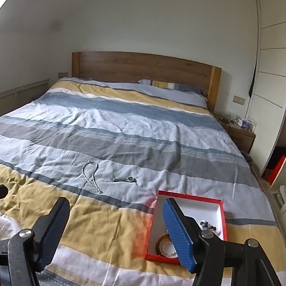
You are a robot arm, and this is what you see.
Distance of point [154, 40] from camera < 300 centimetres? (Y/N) Y.
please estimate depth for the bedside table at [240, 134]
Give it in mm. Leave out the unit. 1672
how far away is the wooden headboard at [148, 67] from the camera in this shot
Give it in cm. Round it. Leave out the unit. 186
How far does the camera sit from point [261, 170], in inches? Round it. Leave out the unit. 55
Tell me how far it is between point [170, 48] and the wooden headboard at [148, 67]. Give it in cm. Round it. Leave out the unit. 37
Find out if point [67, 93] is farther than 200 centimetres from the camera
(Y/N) N.
